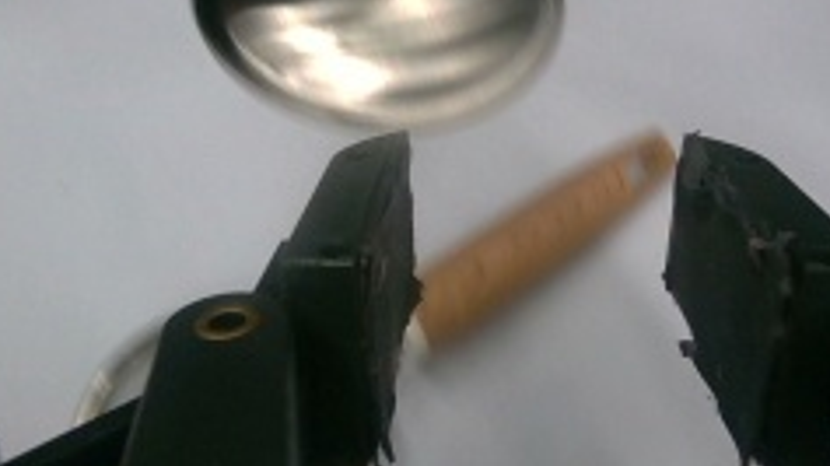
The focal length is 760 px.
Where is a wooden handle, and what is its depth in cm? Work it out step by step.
Position in the image: (544, 233)
Endpoints: (524, 209), (562, 263)
Size in pixels = √((562 − 524)² + (263 − 209)²) = 66 px
Real size ≈ 2.1 cm
Depth = focal length × real size / size in pixels = 760 × 2.1 / 66 = 24.2 cm
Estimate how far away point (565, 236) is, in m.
0.236
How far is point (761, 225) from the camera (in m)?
0.079
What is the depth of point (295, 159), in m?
0.260
